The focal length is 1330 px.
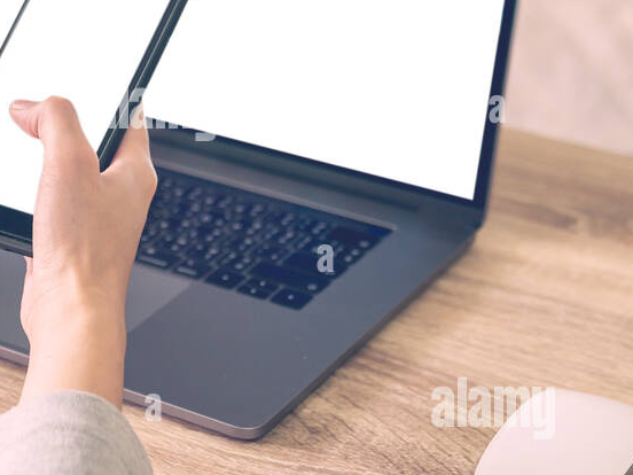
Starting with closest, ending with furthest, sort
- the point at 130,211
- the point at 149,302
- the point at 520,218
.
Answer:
1. the point at 130,211
2. the point at 149,302
3. the point at 520,218

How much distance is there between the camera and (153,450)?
0.78m

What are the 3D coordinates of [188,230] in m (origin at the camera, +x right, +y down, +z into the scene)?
(-0.09, -0.01, 0.97)

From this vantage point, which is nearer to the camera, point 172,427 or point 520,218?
point 172,427

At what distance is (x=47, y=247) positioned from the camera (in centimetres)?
71

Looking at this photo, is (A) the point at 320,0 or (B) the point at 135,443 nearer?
(B) the point at 135,443

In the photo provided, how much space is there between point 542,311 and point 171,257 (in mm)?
262

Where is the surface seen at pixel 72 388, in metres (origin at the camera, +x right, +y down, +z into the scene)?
(-0.12, 0.07, 0.65)

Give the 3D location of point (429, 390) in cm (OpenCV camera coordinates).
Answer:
(7, 10, 86)

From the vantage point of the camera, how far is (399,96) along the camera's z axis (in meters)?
0.99

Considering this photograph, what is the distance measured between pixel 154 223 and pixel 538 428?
0.32 metres

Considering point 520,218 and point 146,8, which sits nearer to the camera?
point 146,8

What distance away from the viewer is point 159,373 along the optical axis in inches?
32.2

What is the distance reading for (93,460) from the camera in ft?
2.02

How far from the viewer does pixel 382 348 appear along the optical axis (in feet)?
2.95

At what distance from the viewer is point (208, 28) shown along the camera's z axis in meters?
1.03

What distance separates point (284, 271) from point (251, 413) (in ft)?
0.51

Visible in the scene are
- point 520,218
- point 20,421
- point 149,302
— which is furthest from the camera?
point 520,218

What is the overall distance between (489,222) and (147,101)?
0.94 feet

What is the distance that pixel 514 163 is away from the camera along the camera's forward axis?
118 cm

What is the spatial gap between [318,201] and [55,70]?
9.9 inches

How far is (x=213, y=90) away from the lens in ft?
3.43

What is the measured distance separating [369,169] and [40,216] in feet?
1.16
